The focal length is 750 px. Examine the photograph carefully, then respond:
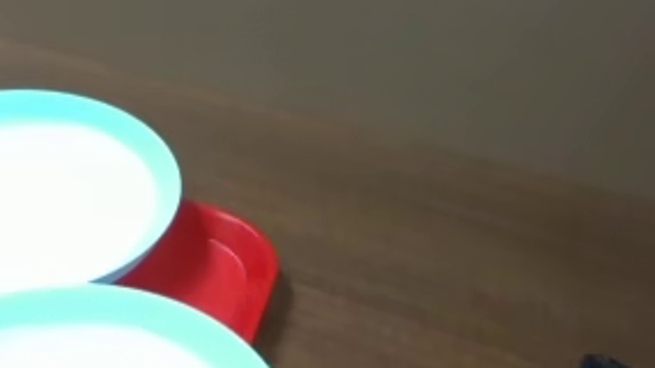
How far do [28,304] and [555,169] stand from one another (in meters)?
0.449

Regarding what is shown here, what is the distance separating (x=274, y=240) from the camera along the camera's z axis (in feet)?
1.542

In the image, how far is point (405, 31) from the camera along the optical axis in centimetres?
60.2

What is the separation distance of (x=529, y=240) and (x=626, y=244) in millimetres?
76

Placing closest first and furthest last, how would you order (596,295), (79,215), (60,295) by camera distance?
(60,295), (79,215), (596,295)

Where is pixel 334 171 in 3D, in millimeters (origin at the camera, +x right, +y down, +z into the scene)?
(3, -10, 565)

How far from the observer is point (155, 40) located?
0.632 m

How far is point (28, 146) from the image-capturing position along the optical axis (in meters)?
0.462

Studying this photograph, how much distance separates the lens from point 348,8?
23.60 inches

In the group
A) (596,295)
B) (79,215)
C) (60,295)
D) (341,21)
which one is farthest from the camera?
(341,21)

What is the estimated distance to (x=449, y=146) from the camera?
644mm

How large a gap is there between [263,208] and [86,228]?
0.127 metres

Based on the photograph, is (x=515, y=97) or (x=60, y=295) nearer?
(x=60, y=295)

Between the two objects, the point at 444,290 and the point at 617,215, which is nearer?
the point at 444,290

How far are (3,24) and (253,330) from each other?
1.433 feet

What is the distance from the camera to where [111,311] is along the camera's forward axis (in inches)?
13.42

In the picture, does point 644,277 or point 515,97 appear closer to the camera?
point 644,277

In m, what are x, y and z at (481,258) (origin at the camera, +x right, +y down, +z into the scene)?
(0.096, 0.046, 0.506)

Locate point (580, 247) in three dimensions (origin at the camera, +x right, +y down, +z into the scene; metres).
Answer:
(0.170, 0.042, 0.552)

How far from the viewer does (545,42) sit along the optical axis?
593 millimetres

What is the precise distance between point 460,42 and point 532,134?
0.316 feet

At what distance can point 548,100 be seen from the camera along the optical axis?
0.615m

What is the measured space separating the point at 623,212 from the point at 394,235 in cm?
21.2
